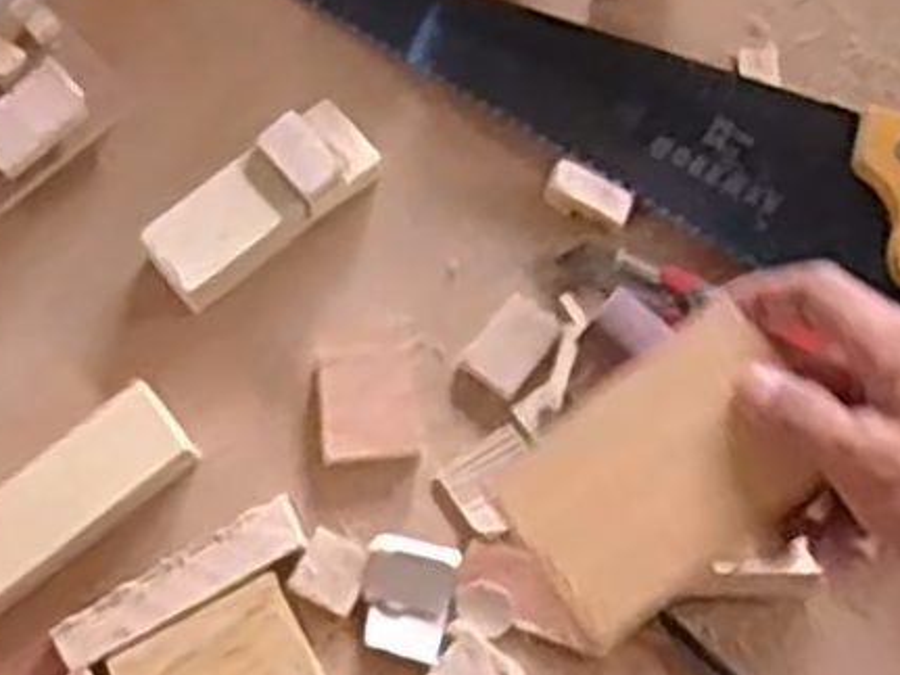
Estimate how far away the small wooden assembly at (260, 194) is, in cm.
66.8
